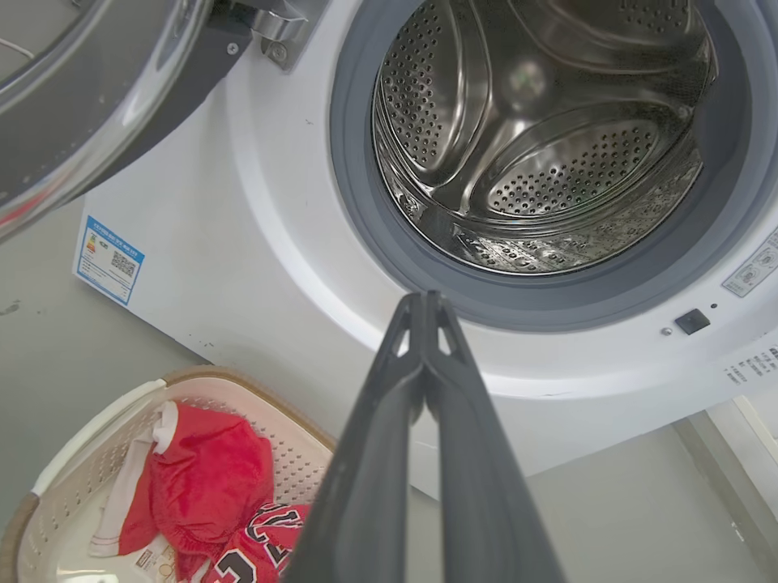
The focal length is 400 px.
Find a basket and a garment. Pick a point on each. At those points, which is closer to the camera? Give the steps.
Basket: pixel (43, 551), depth ~ 32.3 cm
Garment: pixel (191, 491), depth ~ 39.0 cm
Compare the depths: 32.3 < 39.0
Answer: basket
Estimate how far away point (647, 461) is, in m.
1.172
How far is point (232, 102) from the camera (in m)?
0.317
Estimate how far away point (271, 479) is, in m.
0.454
